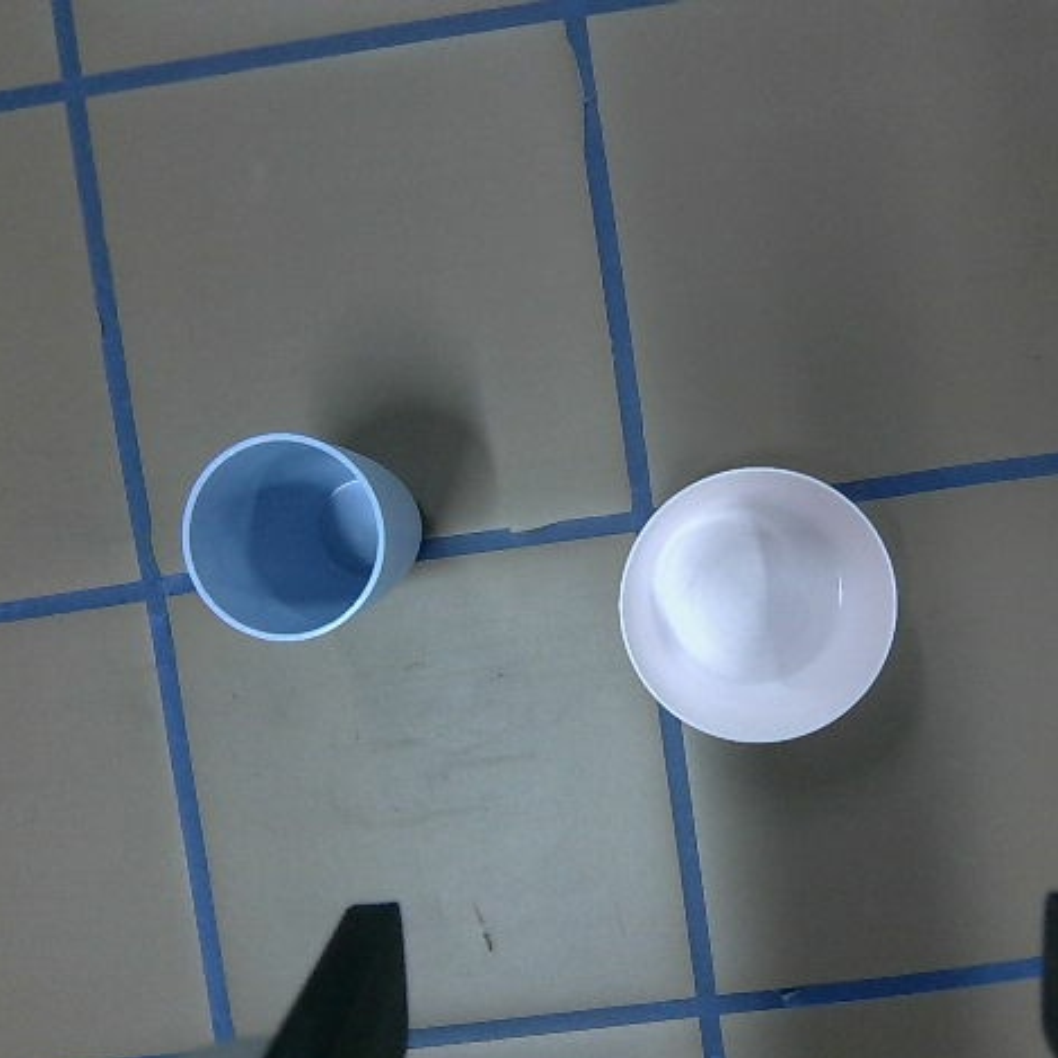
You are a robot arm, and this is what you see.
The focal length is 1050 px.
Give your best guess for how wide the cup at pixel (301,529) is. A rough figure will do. ~84 mm
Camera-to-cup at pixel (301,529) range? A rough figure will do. ~489 mm
